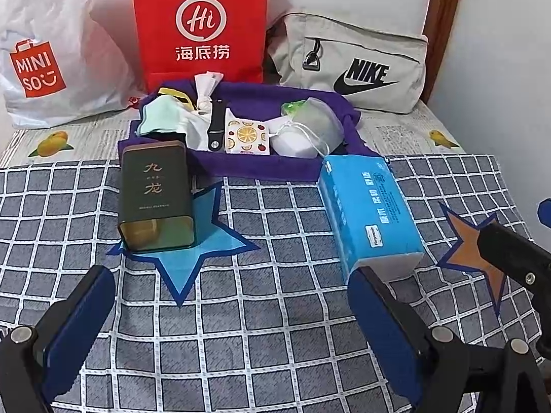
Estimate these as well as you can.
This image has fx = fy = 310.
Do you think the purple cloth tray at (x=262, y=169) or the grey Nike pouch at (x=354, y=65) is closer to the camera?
The purple cloth tray, by the look of it.

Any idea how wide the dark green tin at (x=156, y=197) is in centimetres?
Maybe 8.0 centimetres.

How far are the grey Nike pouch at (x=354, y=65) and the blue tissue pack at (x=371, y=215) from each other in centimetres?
It comes to 34.1 centimetres.

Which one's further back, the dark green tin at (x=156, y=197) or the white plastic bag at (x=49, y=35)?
The white plastic bag is more distant.

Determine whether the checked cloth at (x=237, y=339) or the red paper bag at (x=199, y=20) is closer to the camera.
The nearer one is the checked cloth.

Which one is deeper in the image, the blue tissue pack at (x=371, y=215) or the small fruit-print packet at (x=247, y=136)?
The small fruit-print packet is further away.

